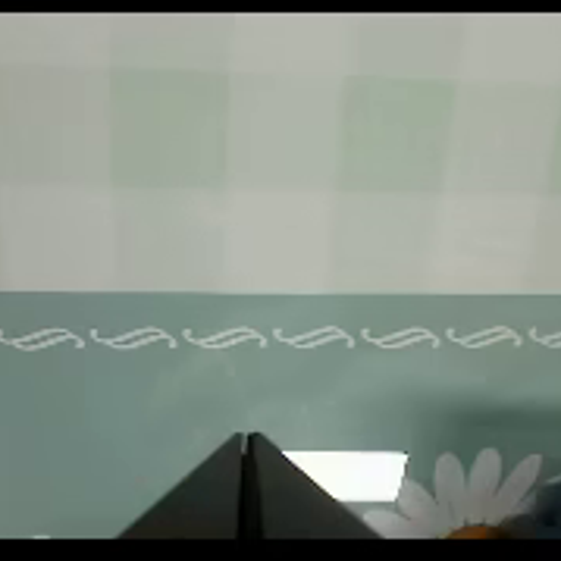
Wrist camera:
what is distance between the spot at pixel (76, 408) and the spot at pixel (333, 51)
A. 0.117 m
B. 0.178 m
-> B. 0.178 m
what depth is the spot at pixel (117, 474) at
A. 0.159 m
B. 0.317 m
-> B. 0.317 m
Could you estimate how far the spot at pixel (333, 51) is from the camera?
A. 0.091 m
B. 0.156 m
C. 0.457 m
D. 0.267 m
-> D. 0.267 m
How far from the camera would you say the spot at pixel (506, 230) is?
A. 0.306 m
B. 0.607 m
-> A. 0.306 m
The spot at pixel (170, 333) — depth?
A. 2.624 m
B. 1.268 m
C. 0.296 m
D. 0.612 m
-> C. 0.296 m
